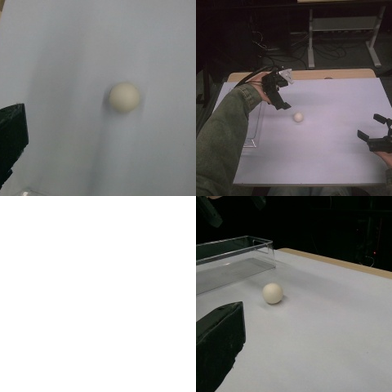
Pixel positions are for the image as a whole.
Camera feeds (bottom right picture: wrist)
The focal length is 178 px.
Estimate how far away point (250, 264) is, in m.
0.47
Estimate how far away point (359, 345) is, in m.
0.25
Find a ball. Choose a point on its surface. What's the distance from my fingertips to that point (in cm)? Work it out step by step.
Where the fingertips would meet: at (327, 304), depth ≈ 11.2 cm
Ball: at (273, 293), depth ≈ 33.0 cm
Forward = object depth - fingertip depth = 33.0 - 11.2 = 21.8 cm
Right of the fingertips ≈ -8.3 cm
Down from the fingertips ≈ -0.7 cm
Distance = √(forward² + right² + down²) = √(21.8² + (-8.3)² + (-0.7)²) = 23.3 cm
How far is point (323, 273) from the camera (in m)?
0.47
